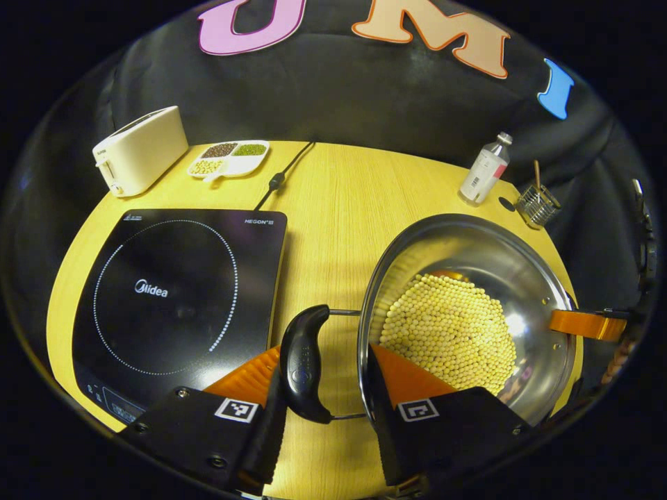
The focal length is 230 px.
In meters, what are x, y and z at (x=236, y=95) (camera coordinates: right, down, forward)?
(-0.214, -0.396, 0.344)

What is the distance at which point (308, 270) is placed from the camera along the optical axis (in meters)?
0.266

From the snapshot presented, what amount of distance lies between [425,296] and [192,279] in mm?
242

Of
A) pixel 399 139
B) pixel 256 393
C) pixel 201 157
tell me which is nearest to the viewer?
pixel 256 393

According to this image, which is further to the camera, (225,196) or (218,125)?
(218,125)

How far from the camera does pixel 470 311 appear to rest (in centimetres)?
21.2

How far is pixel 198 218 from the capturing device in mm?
236

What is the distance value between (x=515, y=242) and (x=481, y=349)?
141 mm

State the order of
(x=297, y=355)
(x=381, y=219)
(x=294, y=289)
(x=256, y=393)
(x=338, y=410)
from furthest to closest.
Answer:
1. (x=381, y=219)
2. (x=294, y=289)
3. (x=338, y=410)
4. (x=297, y=355)
5. (x=256, y=393)

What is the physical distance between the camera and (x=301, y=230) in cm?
30.3

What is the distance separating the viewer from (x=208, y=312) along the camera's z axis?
172 millimetres

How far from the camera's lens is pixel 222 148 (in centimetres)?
41.0

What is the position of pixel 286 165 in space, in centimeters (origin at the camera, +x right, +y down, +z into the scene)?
(-9.1, -18.8, 40.0)

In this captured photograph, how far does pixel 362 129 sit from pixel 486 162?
11.28 inches

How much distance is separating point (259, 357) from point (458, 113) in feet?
1.975

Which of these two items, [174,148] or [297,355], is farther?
[174,148]

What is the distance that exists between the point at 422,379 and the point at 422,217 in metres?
0.314

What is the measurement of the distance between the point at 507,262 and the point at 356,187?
27.8 cm

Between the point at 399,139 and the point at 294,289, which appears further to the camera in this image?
the point at 399,139

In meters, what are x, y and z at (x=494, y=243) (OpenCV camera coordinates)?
(0.179, -0.009, 0.201)

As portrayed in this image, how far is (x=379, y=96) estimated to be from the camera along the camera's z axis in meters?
0.358

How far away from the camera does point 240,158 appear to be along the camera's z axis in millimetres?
384

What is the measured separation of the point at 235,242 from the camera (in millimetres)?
224
